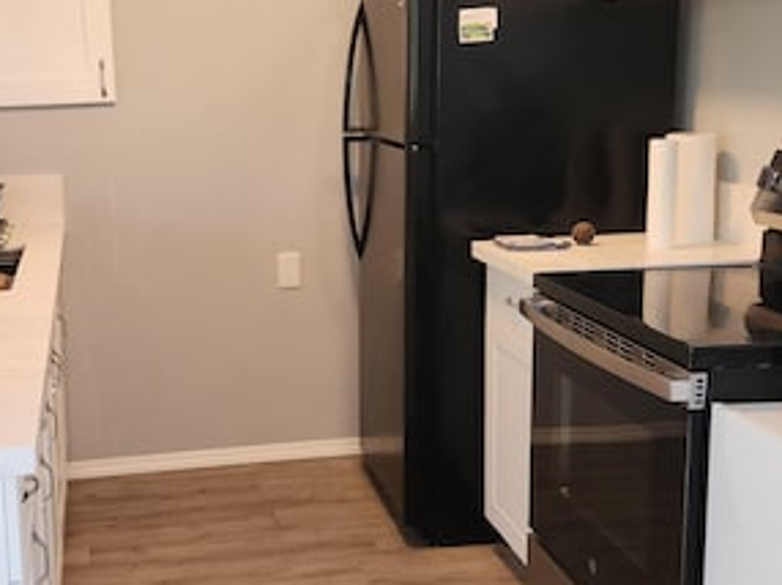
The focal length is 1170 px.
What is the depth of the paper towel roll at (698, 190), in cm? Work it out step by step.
Edges: (696, 132), (695, 246)
Real span: about 28.8 cm
Apparent span = sqrt((696 - 695)^2 + (246 - 132)^2) = 114 px
Depth = focal length * real span / apparent span = 1170 * 28.8 / 114 = 295.6 cm
